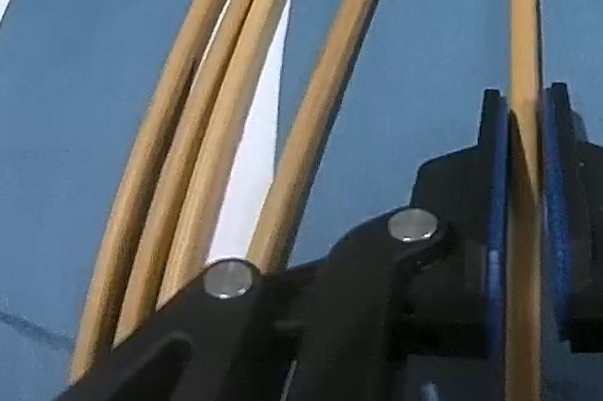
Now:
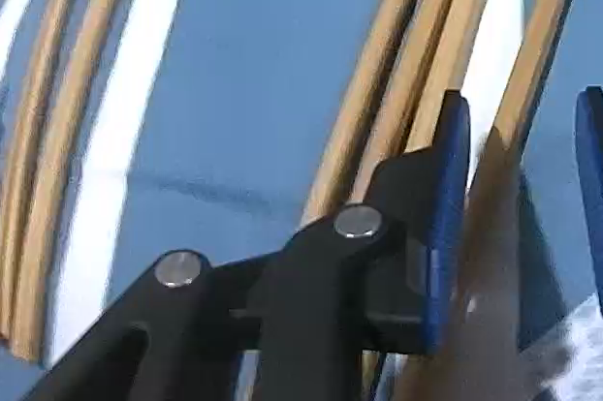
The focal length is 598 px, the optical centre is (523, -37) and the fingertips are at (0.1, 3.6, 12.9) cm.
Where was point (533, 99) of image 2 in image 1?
[287, 239]
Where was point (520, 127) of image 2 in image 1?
[276, 259]
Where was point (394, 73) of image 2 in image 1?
[152, 206]
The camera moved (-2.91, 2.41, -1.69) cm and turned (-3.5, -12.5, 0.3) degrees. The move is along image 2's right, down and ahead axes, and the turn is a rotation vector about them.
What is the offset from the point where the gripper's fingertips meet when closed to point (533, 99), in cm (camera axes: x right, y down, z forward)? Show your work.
In image 1: (287, 239)
Lens distortion: too large to triangulate
Depth by eye ≈ 14.0 cm
Right of the camera = (x − centre x) × depth ÷ focal length = (533 − 523) × 14.0 ÷ 598 = 0.2 cm
Down from the camera = (y − centre y) × depth ÷ focal length = (99 − (-37)) × 14.0 ÷ 598 = 3.2 cm
From the fingertips = (right, down, depth) − fingertips = (0.2, 3.2, 14.0) − (0.1, 3.6, 12.9) = (0.1, -0.4, 1.1) cm
Between the fingers? maybe
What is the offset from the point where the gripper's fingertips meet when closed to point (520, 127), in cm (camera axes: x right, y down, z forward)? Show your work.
In image 1: (276, 259)
Lens distortion: too large to triangulate
Depth by eye ≈ 13.6 cm
Right of the camera = (x − centre x) × depth ÷ focal length = (520 − 523) × 13.6 ÷ 598 = -0.1 cm
Down from the camera = (y − centre y) × depth ÷ focal length = (127 − (-37)) × 13.6 ÷ 598 = 3.7 cm
From the fingertips = (right, down, depth) − fingertips = (-0.1, 3.7, 13.6) − (0.1, 3.6, 12.9) = (-0.2, 0.1, 0.7) cm
Between the fingers? maybe
